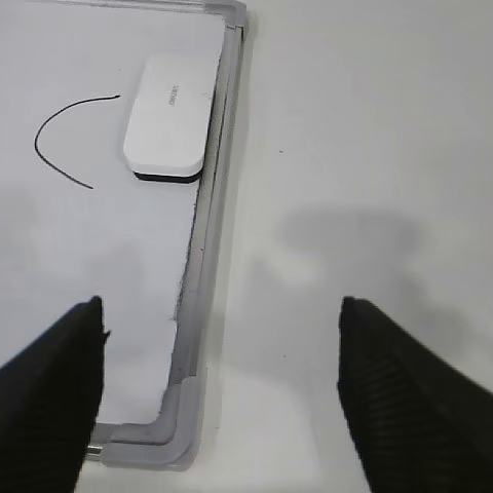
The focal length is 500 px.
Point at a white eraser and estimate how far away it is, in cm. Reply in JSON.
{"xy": [171, 115], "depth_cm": 41.1}
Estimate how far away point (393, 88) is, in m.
0.483
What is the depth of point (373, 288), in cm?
35.9
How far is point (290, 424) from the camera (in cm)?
30.9
